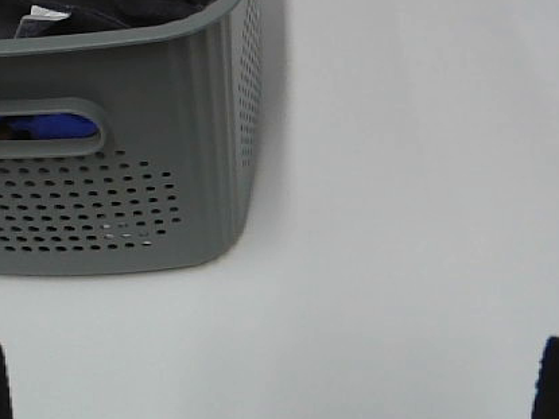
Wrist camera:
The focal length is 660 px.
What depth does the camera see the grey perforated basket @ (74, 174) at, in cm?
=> 34.9 cm
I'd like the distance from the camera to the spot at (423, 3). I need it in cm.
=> 62.9 cm
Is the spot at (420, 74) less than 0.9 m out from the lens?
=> Yep
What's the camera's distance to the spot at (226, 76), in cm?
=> 33.0 cm
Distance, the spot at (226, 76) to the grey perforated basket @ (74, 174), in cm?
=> 9.6 cm
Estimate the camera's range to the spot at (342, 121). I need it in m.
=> 0.526 m
